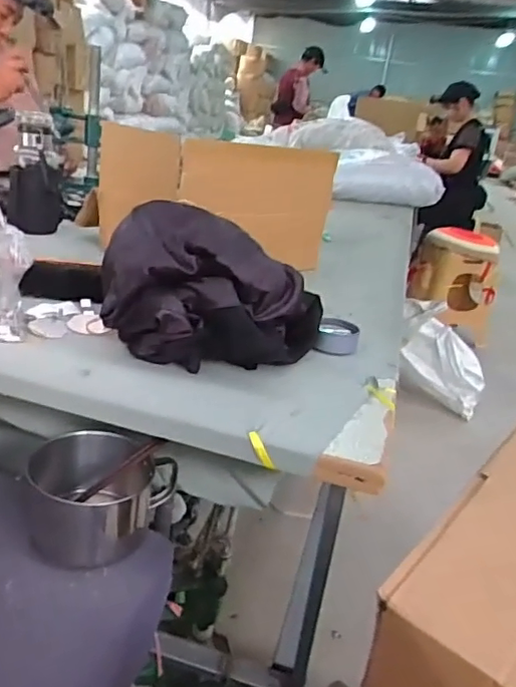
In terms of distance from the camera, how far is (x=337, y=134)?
7.766ft

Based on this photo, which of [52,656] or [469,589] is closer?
[52,656]

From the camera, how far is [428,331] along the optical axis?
6.365 feet

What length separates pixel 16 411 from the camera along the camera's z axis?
0.75m

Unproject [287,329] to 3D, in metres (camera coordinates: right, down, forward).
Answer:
(0.037, -0.018, 0.743)

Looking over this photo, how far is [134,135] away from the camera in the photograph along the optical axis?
0.94 meters

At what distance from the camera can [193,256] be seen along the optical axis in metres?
0.65

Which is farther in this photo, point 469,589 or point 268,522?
point 268,522

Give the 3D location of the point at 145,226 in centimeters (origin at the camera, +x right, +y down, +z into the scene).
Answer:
(-13.2, -13.8, 68.4)

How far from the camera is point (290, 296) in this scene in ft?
2.27

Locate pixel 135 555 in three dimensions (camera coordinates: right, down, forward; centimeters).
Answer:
(-13.8, 23.8, 65.1)

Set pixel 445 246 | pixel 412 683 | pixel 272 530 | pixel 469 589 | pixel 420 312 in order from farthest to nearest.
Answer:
pixel 445 246 → pixel 420 312 → pixel 272 530 → pixel 469 589 → pixel 412 683

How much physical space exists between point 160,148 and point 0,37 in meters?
0.95

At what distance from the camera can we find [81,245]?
1.19 metres

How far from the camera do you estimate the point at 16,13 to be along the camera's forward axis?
57.86 inches

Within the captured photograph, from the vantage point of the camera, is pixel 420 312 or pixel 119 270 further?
pixel 420 312

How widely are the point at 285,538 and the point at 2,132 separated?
4.145 ft

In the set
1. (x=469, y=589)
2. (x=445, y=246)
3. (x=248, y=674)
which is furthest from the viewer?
(x=445, y=246)

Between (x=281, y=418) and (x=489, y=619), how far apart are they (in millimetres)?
280

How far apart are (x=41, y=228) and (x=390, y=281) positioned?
0.69 m

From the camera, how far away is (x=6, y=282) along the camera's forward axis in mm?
704

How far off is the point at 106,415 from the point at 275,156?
53.6cm

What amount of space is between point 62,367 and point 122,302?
0.10 m
